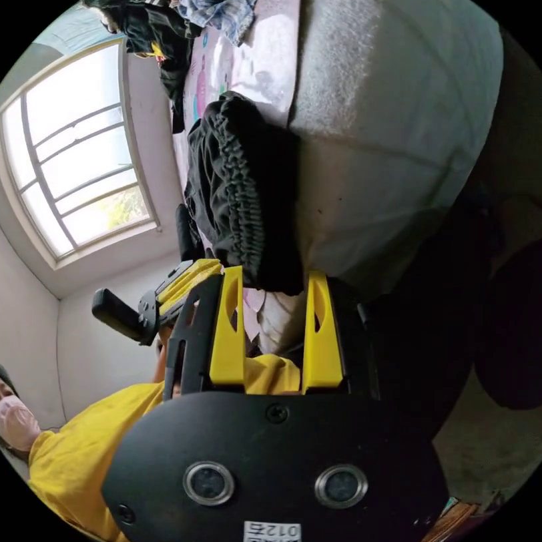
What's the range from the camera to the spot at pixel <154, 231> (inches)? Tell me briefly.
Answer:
The depth is 92.2 in.
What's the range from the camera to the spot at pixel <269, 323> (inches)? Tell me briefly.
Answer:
The depth is 14.1 in.
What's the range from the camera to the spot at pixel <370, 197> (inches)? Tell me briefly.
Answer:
The depth is 5.1 in.
